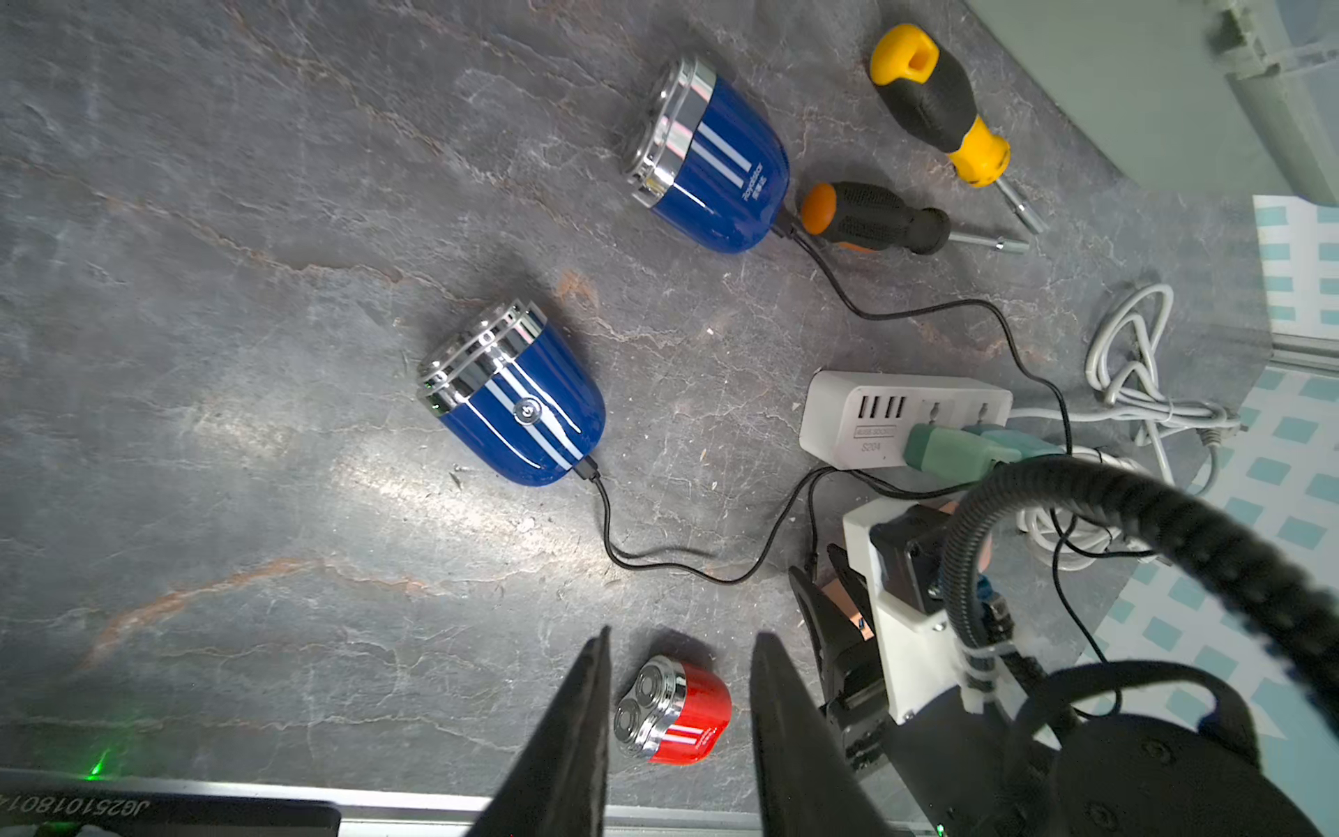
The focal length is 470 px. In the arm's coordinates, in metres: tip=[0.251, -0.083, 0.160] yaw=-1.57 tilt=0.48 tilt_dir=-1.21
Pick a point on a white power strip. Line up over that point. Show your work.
White power strip: at (841, 427)
Going straight down, the gripper lands at: (554, 456)
Gap right in the image ≈ 0.160 m
Gap up in the image ≈ -0.014 m (measured in the arm's xy plane; from this camera angle, the point appears above the landing spot)
Image right, in the arm's axes = (cos(yaw), sin(yaw)) = (cos(-1.57), sin(-1.57)) = (0.001, -1.000)
Image up, in the arm's axes = (-sin(yaw), cos(yaw)) = (1.000, 0.001)
Move = gap right × image right + gap up × image up = 0.160 × (0.001, -1.000) + (-0.014) × (1.000, 0.001) = (-0.014, -0.160) m
Target = tip + move = (0.251, -0.083) + (-0.014, -0.160) = (0.237, -0.243) m
Length of the move = √((-0.014)² + (-0.160)²) = 0.161 m
Already lined up (within 0.02 m)? 0.161 ≥ 0.02, so no
